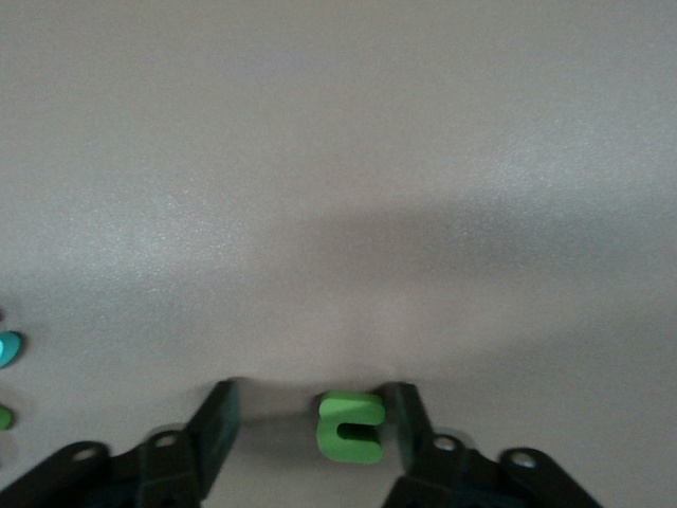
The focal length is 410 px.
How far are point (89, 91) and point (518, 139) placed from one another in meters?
0.163

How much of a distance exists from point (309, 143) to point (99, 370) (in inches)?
4.67

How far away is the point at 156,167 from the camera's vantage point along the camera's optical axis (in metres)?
0.154

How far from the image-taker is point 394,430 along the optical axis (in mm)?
157

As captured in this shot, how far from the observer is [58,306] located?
6.14 inches

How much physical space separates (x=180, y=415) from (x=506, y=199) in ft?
0.490

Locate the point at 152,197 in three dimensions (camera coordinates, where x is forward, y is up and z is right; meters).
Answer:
(0.154, 0.023, -0.071)

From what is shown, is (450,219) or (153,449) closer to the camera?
(153,449)

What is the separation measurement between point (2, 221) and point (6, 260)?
0.015 meters

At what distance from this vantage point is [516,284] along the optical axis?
6.12 inches

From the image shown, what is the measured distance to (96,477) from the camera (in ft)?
0.336

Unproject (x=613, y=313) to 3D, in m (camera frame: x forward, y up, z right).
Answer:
(0.156, -0.021, 0.104)

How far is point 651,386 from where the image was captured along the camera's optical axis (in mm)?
157

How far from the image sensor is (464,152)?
15.4 centimetres

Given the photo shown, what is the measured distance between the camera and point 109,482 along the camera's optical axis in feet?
0.337

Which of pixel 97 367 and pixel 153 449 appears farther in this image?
pixel 97 367
